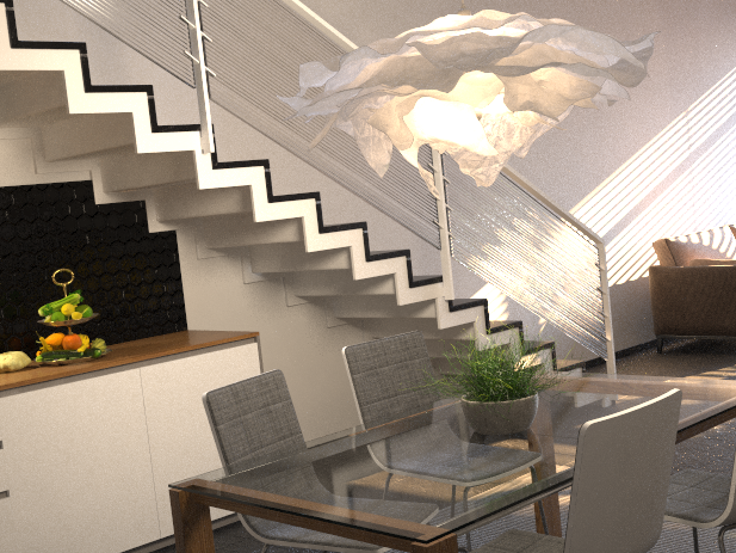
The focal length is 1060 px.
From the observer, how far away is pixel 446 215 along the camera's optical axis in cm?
564

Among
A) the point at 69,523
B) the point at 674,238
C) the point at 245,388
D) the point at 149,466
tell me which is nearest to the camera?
the point at 245,388

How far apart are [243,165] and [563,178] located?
389 centimetres

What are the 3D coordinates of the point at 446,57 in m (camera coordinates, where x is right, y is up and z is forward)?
(0.21, 0.58, 2.83)

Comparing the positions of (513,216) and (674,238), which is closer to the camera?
(513,216)

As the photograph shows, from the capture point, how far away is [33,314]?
4920 millimetres

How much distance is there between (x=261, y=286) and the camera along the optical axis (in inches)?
234

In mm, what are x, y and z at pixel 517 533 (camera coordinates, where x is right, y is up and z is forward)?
(430, -743, 3075)

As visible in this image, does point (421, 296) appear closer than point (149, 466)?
No

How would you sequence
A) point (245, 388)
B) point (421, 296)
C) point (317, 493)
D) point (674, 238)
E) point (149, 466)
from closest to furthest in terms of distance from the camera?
point (317, 493)
point (245, 388)
point (149, 466)
point (421, 296)
point (674, 238)

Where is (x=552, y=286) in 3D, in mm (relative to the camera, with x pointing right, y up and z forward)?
(1081, -57, 6278)

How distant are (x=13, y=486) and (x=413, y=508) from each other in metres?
2.27

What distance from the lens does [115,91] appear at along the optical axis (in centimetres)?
425

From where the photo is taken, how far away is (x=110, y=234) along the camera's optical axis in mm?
5226

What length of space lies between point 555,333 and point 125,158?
3983mm

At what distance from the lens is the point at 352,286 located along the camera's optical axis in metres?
5.73

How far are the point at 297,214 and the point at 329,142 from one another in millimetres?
383

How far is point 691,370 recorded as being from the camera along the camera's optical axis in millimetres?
7696

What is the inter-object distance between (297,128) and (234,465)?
6.98ft

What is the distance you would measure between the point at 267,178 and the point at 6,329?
1.40 metres

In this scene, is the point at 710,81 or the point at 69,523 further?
the point at 710,81

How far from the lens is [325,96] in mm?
3217

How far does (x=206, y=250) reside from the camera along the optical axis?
5643 millimetres
